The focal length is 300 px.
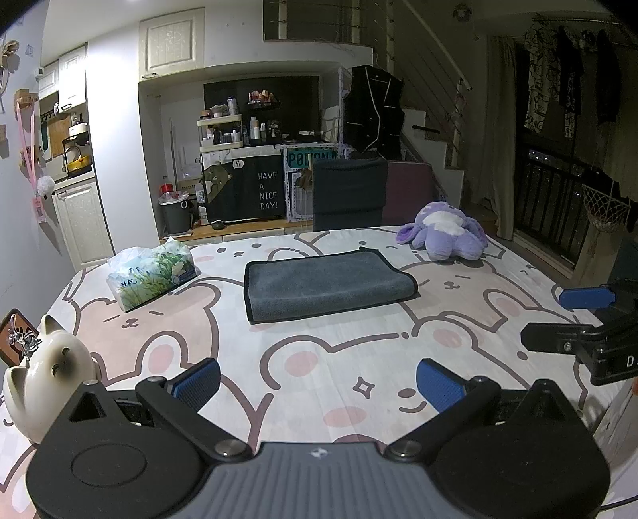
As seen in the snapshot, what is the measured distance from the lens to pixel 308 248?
693 mm

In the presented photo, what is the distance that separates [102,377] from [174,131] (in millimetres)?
2364

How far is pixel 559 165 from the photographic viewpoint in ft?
6.310

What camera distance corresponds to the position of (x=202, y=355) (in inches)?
15.92

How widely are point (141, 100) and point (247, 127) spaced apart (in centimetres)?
84.9

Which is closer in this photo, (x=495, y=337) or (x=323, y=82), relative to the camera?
(x=495, y=337)

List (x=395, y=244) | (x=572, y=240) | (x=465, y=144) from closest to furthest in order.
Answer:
1. (x=395, y=244)
2. (x=572, y=240)
3. (x=465, y=144)

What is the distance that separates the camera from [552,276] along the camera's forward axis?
2027mm

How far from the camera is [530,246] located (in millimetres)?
2409

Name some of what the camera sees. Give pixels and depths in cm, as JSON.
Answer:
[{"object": "tissue pack", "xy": [154, 274], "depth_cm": 50.2}, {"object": "grey towel", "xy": [327, 284], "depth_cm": 54.1}]

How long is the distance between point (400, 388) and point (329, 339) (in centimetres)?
12.9

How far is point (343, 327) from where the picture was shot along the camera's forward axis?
458 mm

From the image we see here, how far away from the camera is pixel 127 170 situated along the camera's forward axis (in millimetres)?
1697

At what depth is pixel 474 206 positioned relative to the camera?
2812 mm

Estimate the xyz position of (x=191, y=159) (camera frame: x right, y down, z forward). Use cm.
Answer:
(-106.9, -111.7, 219.1)

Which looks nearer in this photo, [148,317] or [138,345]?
[138,345]

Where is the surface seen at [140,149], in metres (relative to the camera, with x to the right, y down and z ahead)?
(-1.249, -1.003, 1.650)

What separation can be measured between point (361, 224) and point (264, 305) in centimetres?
112.1
